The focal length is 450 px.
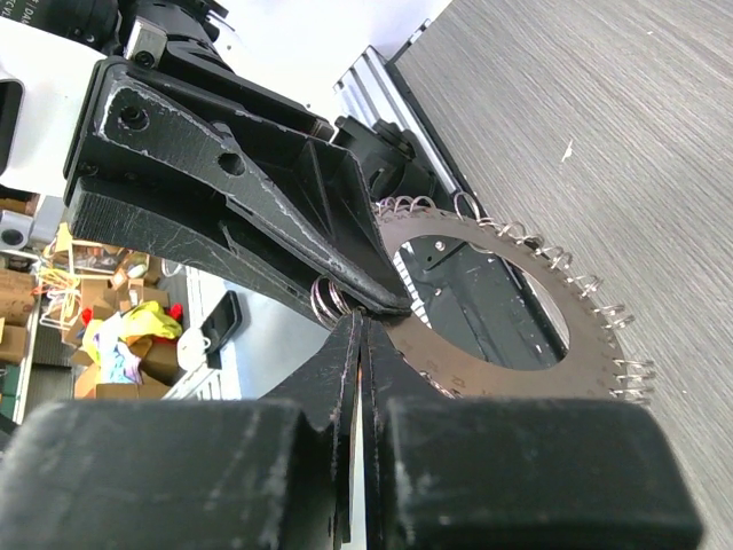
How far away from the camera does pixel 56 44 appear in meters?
0.143

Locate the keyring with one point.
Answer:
(481, 378)

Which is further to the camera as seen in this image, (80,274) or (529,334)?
(80,274)

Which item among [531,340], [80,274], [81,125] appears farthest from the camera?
[80,274]

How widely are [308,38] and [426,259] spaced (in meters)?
0.407

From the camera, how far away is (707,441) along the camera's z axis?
31.3 centimetres

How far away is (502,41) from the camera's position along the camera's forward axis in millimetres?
531

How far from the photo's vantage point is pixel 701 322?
332 millimetres

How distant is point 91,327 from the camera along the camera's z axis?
2.697 metres

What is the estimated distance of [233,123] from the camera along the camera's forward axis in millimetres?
164

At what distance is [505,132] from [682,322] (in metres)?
0.264

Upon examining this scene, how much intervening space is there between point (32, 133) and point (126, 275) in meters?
3.260

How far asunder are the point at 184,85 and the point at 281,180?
0.048m

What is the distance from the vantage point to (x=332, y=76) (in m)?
0.743

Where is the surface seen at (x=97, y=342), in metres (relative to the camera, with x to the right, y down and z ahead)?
(-1.563, 0.390, 2.570)

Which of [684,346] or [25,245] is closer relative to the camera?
[684,346]

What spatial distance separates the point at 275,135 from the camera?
17.6cm

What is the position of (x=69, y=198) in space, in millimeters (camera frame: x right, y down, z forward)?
(-107, -27, 159)
